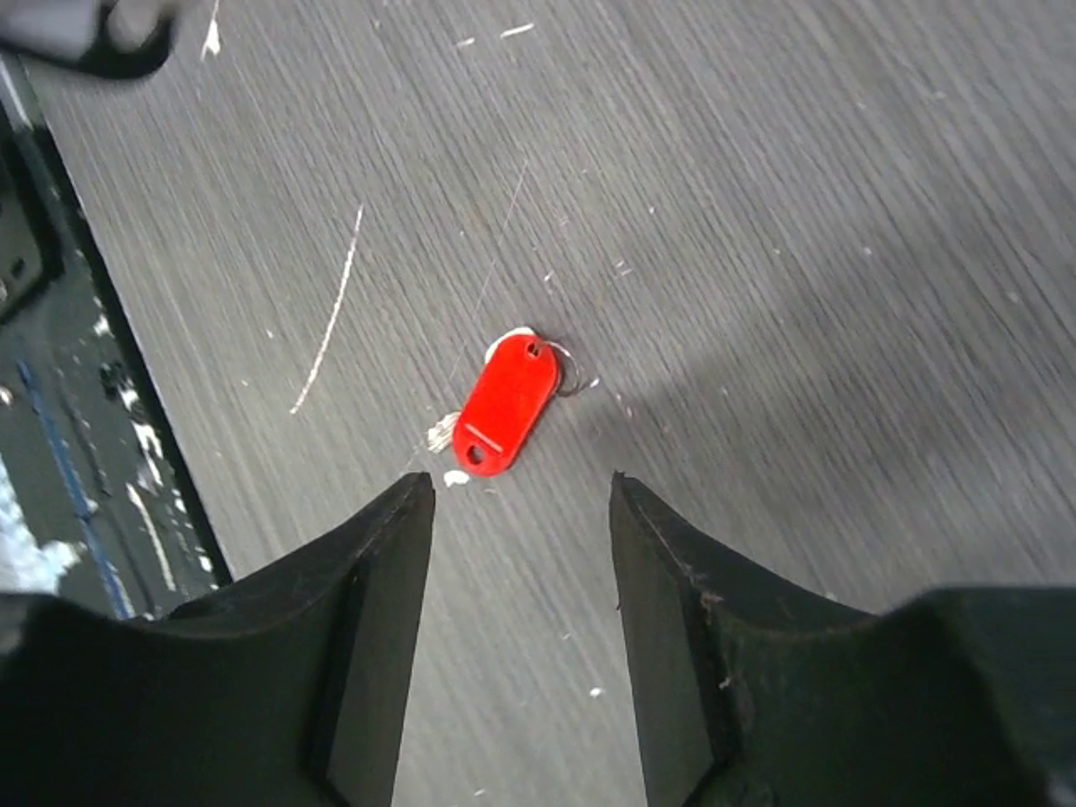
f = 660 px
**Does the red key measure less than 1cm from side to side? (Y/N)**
N.

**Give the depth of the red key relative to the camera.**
19.8cm.

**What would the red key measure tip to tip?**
4.7cm.

